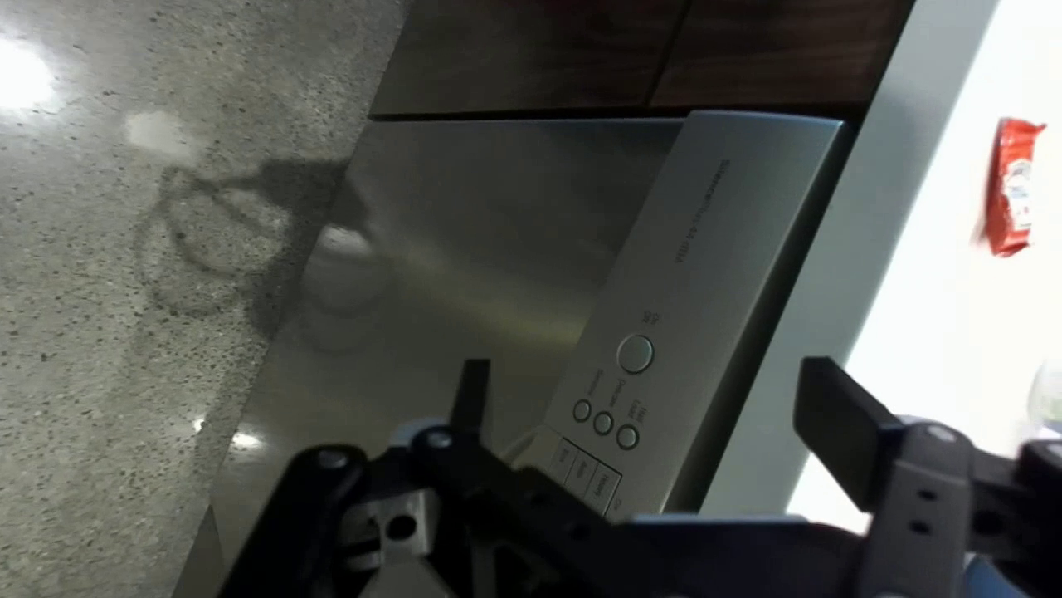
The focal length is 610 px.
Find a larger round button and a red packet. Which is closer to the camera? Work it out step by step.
Larger round button: pixel (635, 347), depth: about 32.7 cm
Red packet: pixel (1008, 223), depth: about 28.9 cm
Compare the depths: 28.9 < 32.7
Closer: red packet
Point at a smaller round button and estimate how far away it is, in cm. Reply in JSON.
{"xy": [581, 412], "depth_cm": 33.8}
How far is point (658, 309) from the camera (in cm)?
32.6
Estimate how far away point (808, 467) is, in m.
0.263
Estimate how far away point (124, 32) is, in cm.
77.0
